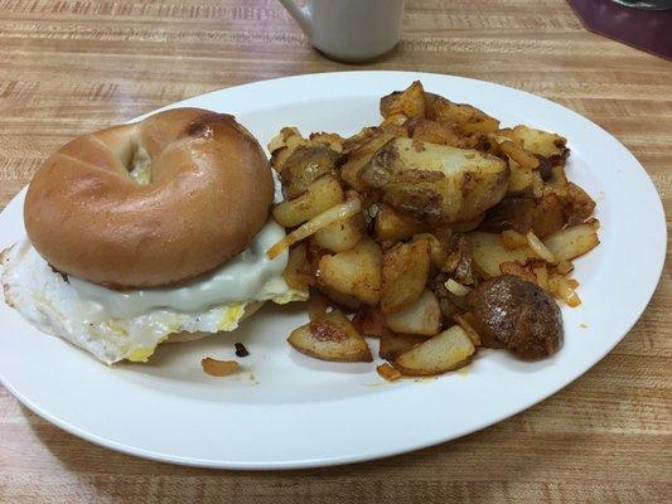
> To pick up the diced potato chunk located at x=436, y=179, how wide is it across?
Roughly 3.0 centimeters
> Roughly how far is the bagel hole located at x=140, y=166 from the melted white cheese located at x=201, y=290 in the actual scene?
Roughly 7.4 centimeters
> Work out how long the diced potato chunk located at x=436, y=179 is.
Roughly 6.0 centimeters
